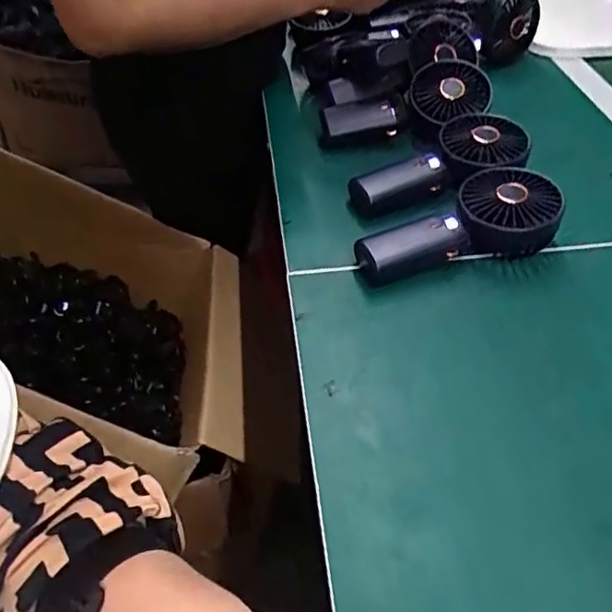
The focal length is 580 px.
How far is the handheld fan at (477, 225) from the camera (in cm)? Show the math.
Opposite edges: (353, 247), (564, 202)
Actual size ≈ 19.1 cm
Apparent size = sqrt((564 - 353)^2 + (247 - 202)^2) = 216 px
Distance = focal length * actual size / apparent size = 580 * 19.1 / 216 = 51.3 cm
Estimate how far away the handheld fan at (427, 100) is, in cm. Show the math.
Opposite edges: (322, 146), (487, 76)
Actual size ≈ 20.4 cm
Apparent size = sqrt((487 - 322)^2 + (146 - 76)^2) = 179 px
Distance = focal length * actual size / apparent size = 580 * 20.4 / 179 = 66.1 cm
